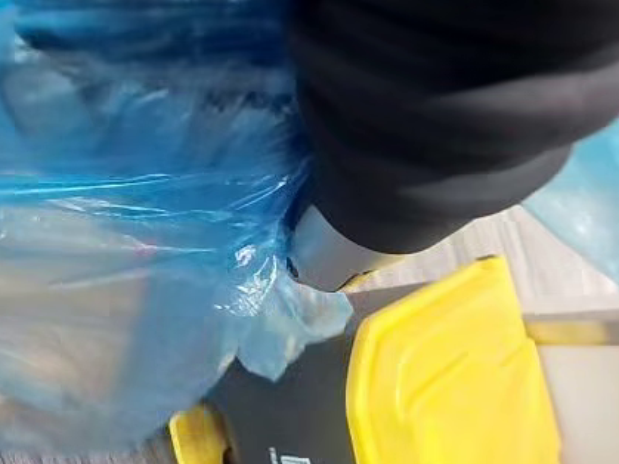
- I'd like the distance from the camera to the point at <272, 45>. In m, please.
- 0.08m from the camera.
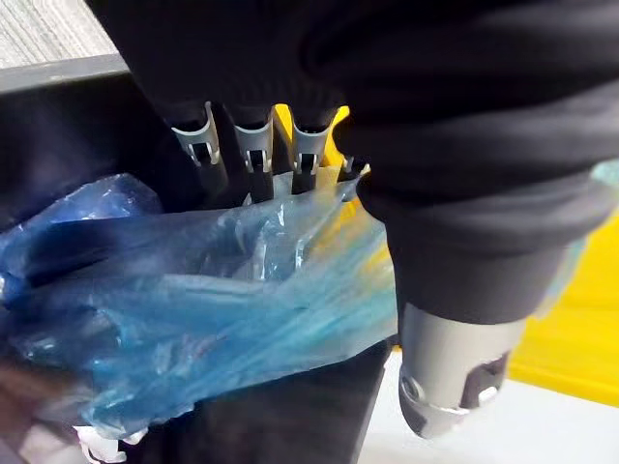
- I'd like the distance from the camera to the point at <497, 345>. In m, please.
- 0.10m from the camera.
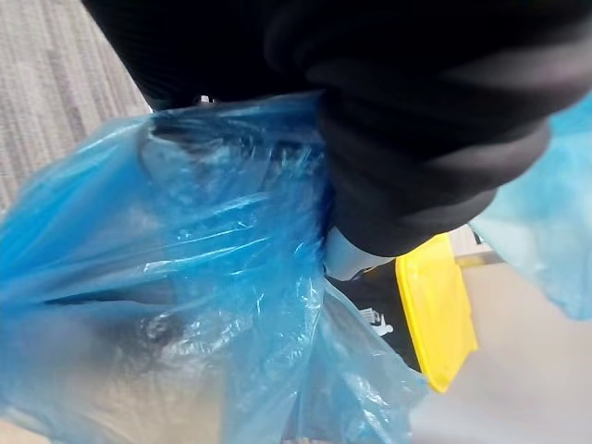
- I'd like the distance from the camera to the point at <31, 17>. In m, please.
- 0.52m from the camera.
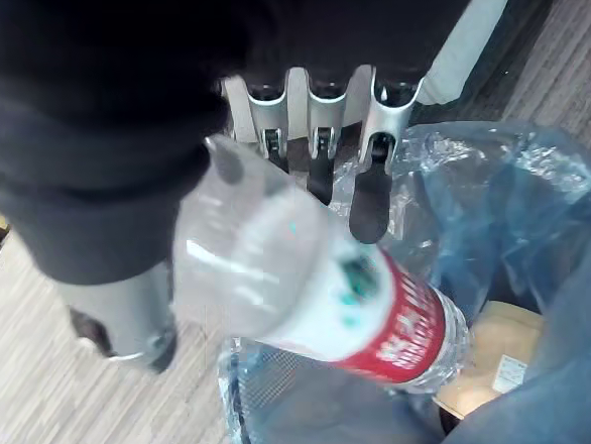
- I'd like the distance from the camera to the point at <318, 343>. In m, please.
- 0.11m from the camera.
